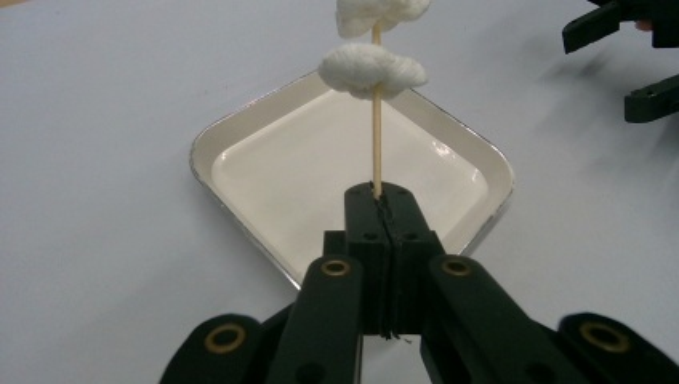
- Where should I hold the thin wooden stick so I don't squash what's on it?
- By its bare wooden part
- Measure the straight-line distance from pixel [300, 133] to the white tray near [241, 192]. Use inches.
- 2.3 inches
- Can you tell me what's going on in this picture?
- A black robotic gripper holds a thin wooden stick with fluffy white pieces on it above a pale tray on a light surface, with part of another black gripper at the right.
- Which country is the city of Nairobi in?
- Kenya
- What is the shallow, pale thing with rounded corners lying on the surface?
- It is a white tray with a thin metallic-looking rim.
